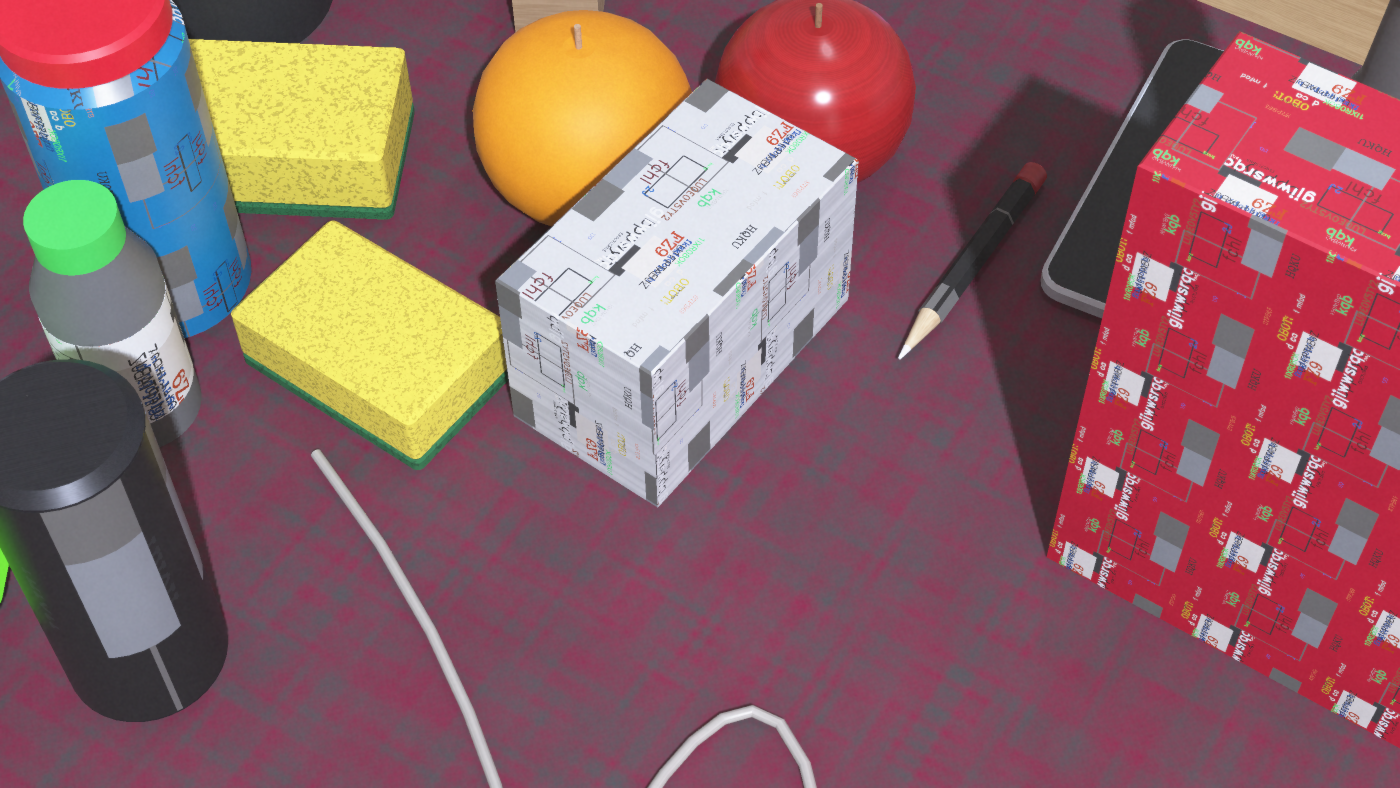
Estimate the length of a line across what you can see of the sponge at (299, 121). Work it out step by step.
True size ≈ 6.8 cm
Edges: (296, 215), (303, 44)
Size in the image = √((303 - 296)² + (215 - 44)²) = 171 px
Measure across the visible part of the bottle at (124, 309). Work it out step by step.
True size ≈ 4.2 cm
Edges: (46, 336), (168, 294)
Size in the image = √((168 - 46)² + (336 - 294)²) = 129 px
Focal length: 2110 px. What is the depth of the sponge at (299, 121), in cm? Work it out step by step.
Depth = focal length · true size / size in the image = 2110 · 6.8 / 171 = 83.9 cm
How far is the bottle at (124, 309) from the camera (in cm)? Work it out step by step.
Depth = focal length · true size / size in the image = 2110 · 4.2 / 129 = 68.7 cm
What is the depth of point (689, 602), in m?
0.72
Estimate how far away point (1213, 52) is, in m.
0.86
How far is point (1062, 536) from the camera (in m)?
0.71
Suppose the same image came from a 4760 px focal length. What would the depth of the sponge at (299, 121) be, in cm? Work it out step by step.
Depth = focal length · true size / size in the image = 4760 · 6.8 / 171 = 189.3 cm
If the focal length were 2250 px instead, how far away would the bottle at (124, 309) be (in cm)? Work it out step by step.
Depth = focal length · true size / size in the image = 2250 · 4.2 / 129 = 73.3 cm
